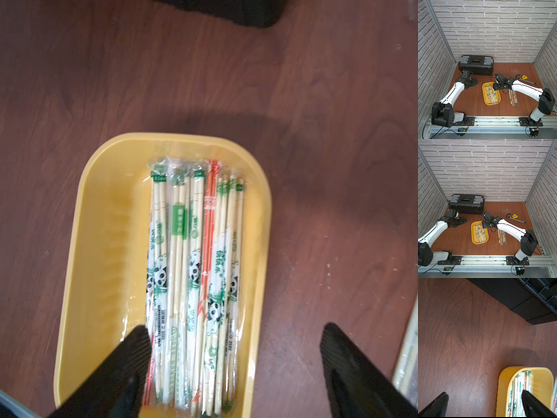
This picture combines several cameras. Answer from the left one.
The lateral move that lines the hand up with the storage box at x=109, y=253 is 5.1 inches left.
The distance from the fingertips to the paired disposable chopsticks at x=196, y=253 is 5.1 inches.
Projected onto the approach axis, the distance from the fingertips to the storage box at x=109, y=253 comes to 4.9 inches.
